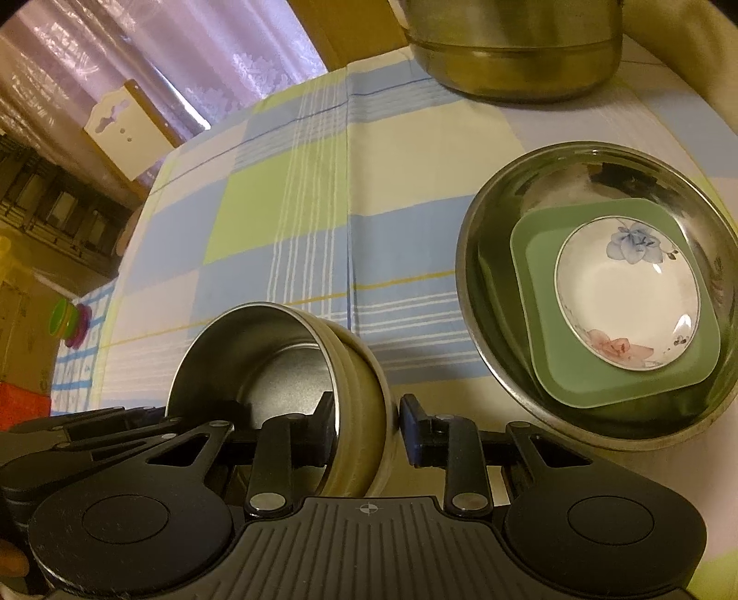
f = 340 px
[INFO] closest to lens, the spot at column 252, row 127 or the spot at column 267, row 339: The spot at column 267, row 339.
[INFO] depth at the spot at column 216, row 378: 6.5 inches.
[INFO] true distance the spot at column 252, row 127 to the spot at column 267, row 339: 17.3 inches.
[INFO] camera depth of the spot at column 106, row 443: 4.2 inches.
[INFO] true distance the spot at column 216, row 378 to the spot at column 106, row 443: 2.7 inches.
